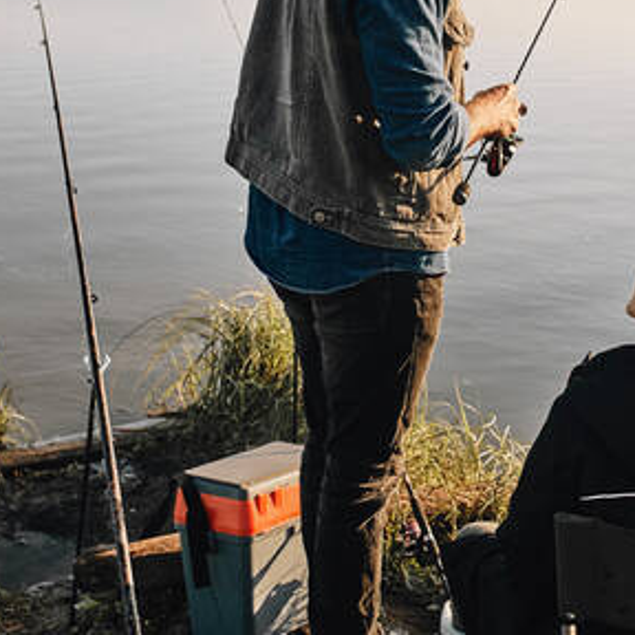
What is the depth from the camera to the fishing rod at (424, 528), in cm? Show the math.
Opposite edges: (403, 473), (452, 600)
Physical size parallel to the image plane ≈ 34.3 cm
Apparent size = sqrt((452 - 403)^2 + (600 - 473)^2) = 136 px
Focal length ≈ 1110 px
Distance = focal length * physical size / apparent size = 1110 * 34.3 / 136 = 279.9 cm
